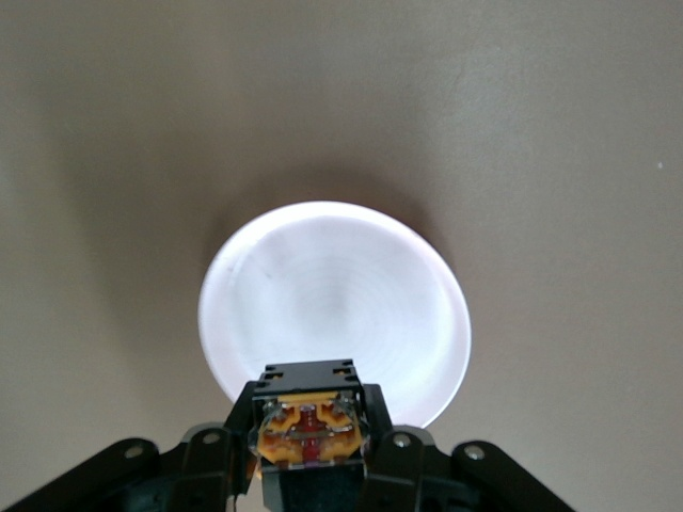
Report the point-to-point distance between the pink plate at (333, 309) and point (507, 213).
About 12.9 cm, straight-line.

What is the distance between the camera and point (284, 50)?
Close to 24.7 cm.

Find the depth of the pink plate at (333, 309).
It's 28.6 cm away.

At what distance from the camera does point (393, 273) appear?
Looks like 27.0 cm.

Need depth of point (350, 158) from the camera.
Looks like 25.9 cm.

